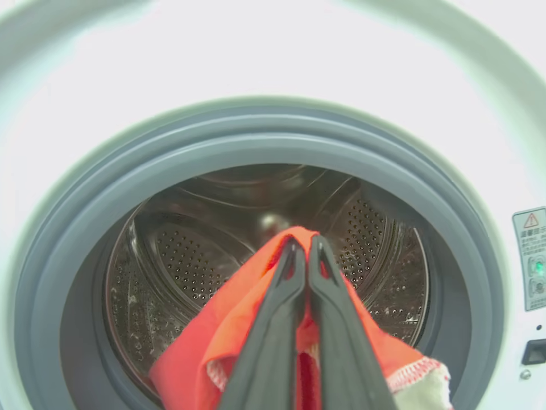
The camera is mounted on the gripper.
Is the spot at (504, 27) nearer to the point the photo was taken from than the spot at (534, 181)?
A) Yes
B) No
A)
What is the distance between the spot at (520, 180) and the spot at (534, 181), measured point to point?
0.4 inches
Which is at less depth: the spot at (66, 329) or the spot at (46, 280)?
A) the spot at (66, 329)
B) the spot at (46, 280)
B)
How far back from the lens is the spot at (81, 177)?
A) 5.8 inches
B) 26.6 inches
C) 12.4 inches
A)
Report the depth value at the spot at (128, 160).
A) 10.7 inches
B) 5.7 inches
B)
